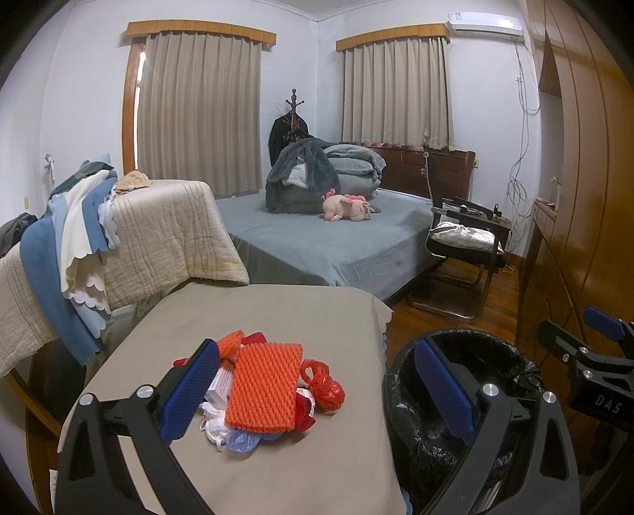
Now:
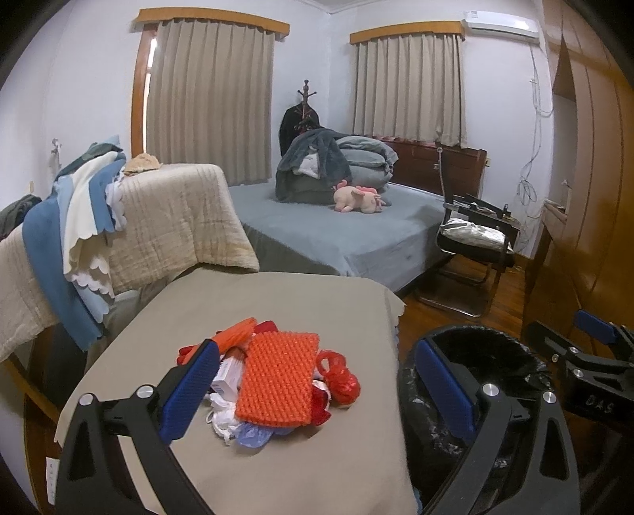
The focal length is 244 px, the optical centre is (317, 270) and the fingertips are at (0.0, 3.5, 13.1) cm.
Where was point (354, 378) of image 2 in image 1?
[337, 386]
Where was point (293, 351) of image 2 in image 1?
[278, 361]
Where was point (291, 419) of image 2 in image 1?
[276, 425]
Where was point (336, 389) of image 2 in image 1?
[319, 396]
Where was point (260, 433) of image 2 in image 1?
[249, 439]
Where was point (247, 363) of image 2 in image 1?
[235, 374]
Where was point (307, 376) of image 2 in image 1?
[291, 384]
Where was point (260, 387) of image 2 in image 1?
[248, 396]
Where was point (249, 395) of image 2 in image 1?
[237, 403]
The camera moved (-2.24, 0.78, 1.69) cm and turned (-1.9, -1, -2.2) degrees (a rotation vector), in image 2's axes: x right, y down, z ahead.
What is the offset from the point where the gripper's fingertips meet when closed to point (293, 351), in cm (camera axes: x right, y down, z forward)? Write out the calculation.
Same point in image 1: (278, 361)
Lens distortion: too large to triangulate
Depth ≈ 32.0 cm
Right of the camera ≈ -3.3 cm
Down from the camera ≈ 11.1 cm
Offset = (right, down, depth) − fingertips = (-3.3, 11.1, 32.0) − (0.0, 3.5, 13.1) = (-3.3, 7.6, 18.9) cm
Between the fingers? no
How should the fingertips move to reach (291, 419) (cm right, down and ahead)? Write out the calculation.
Same point in image 1: (276, 425)
Lens distortion: too large to triangulate
Depth ≈ 23.7 cm
Right of the camera ≈ -2.9 cm
Down from the camera ≈ 16.9 cm
Offset = (right, down, depth) − fingertips = (-2.9, 16.9, 23.7) − (0.0, 3.5, 13.1) = (-2.9, 13.4, 10.6) cm
Between the fingers? no
